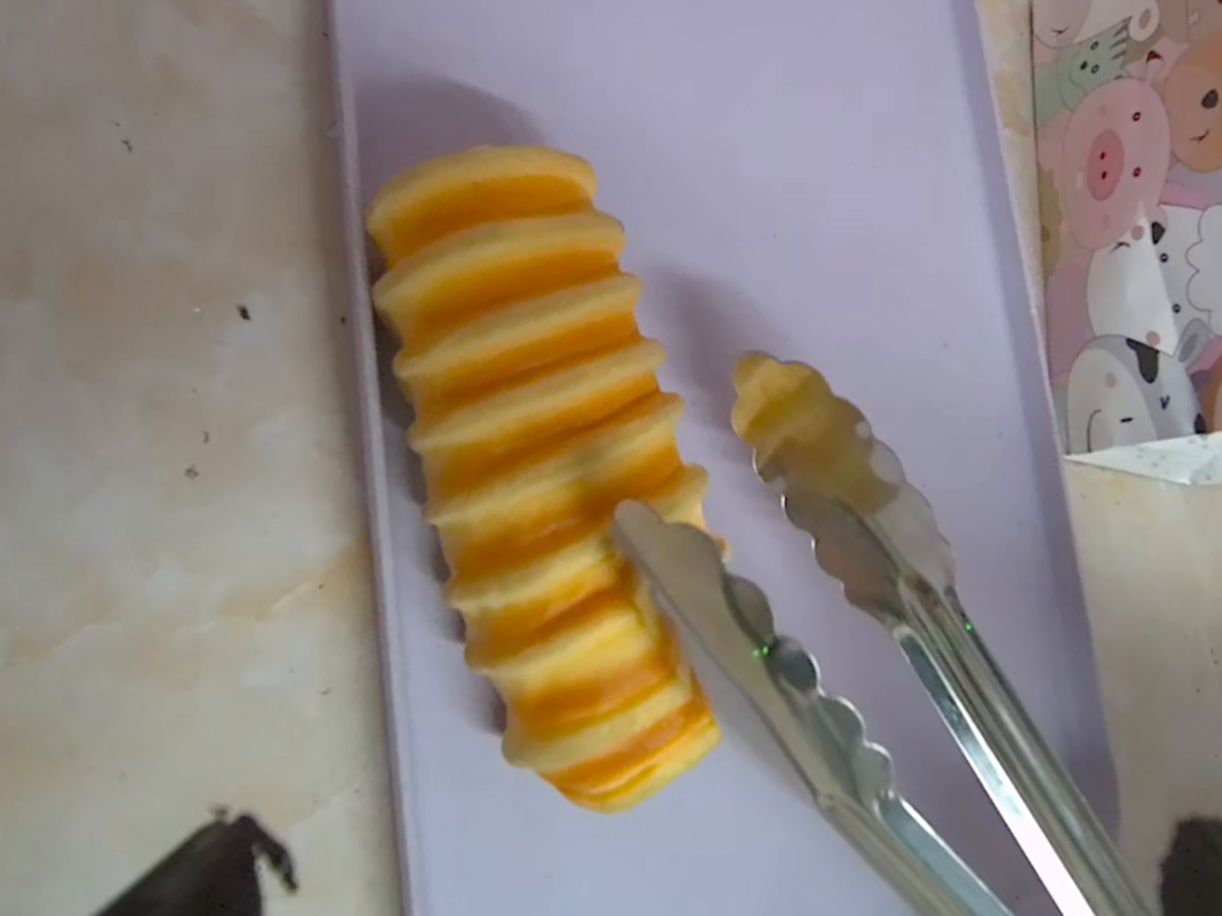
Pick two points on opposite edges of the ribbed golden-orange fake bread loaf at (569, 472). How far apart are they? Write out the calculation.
True size ≈ 5.6 cm
Edges: (428, 508), (676, 446)
Size in pixels = √((676 − 428)² + (508 − 446)²) = 256 px
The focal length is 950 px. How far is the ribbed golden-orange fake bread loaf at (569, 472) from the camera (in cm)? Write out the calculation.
Distance = focal length × true size / size in pixels = 950 × 5.6 / 256 = 20.8 cm
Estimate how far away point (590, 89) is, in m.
0.280
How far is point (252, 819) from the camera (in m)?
0.194
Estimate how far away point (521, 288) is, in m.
0.211
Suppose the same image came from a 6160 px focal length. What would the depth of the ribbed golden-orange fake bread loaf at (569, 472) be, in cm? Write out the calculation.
Distance = focal length × true size / size in pixels = 6160 × 5.6 / 256 = 134.8 cm
